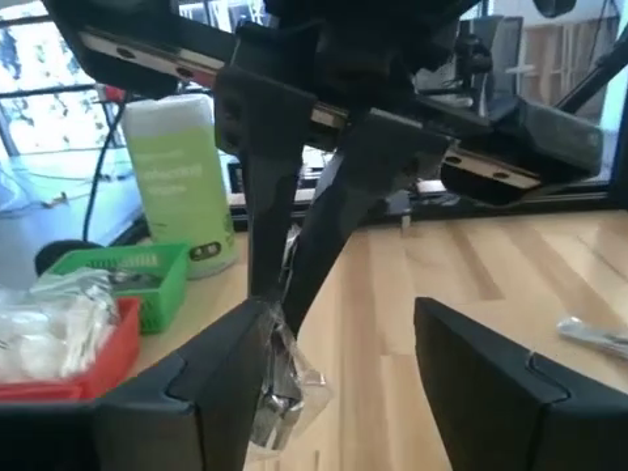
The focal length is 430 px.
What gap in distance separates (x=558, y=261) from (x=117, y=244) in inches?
23.02

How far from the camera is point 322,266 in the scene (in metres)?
0.137

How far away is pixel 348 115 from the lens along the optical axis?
0.488 feet

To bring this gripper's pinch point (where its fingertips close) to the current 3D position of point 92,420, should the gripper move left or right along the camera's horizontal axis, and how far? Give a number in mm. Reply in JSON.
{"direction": "left", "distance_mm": 26}

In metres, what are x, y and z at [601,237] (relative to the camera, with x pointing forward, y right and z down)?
(0.537, 0.363, 0.003)

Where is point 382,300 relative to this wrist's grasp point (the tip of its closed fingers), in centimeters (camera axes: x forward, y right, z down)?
(34.6, 6.5, 4.9)

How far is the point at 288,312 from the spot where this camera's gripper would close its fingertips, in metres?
0.031

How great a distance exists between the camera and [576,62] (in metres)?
3.771

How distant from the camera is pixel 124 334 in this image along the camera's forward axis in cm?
36.3

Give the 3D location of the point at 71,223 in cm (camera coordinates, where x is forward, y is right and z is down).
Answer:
(334.7, -194.3, -10.0)

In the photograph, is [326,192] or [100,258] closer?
[326,192]

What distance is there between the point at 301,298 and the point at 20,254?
135.16 inches

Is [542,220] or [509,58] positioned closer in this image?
[542,220]

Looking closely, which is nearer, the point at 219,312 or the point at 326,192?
the point at 326,192

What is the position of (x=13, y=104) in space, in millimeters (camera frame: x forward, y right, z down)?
(4250, -3065, -1343)

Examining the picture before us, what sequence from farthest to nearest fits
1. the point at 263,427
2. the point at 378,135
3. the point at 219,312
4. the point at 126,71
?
the point at 219,312 → the point at 126,71 → the point at 378,135 → the point at 263,427

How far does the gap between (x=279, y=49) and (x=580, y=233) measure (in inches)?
21.81

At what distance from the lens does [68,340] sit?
0.312m

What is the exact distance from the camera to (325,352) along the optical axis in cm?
38.5

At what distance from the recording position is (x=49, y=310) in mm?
330

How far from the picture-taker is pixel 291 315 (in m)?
0.136

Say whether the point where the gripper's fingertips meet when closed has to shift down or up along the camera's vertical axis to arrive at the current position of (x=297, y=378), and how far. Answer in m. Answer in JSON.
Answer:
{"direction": "down", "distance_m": 0.018}

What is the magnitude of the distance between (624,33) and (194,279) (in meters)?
0.615

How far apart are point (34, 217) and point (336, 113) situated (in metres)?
4.154

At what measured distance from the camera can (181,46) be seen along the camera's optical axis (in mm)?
140

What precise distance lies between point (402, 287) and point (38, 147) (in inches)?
200.76

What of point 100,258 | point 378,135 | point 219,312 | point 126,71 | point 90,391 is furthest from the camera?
point 100,258
